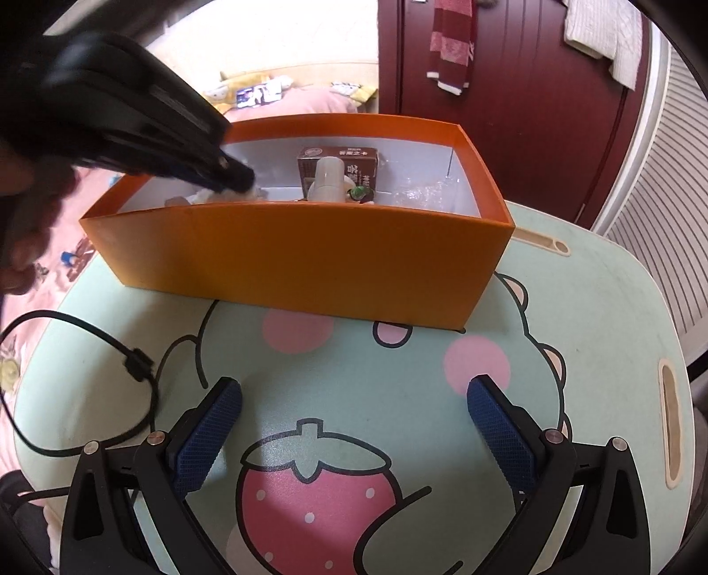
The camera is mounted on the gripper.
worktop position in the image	x=575, y=318
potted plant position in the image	Potted plant not found
